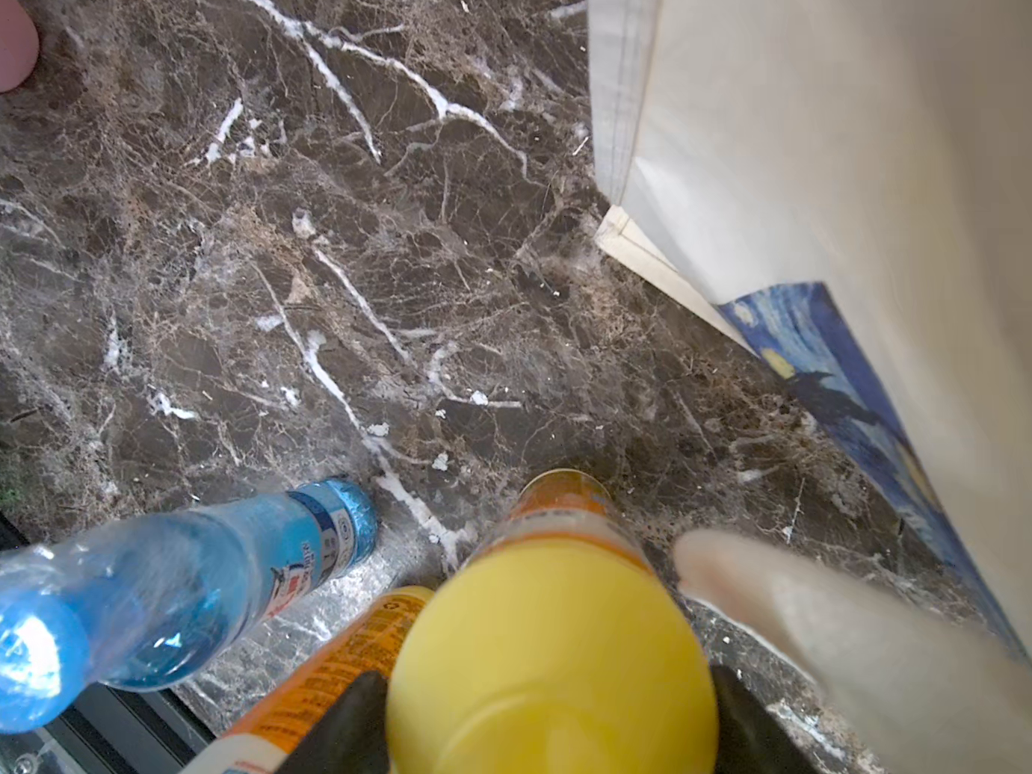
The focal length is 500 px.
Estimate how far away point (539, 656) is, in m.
0.074
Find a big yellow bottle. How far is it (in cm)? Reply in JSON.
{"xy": [552, 719], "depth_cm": 6.8}
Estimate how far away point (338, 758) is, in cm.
7.1
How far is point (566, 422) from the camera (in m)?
0.279
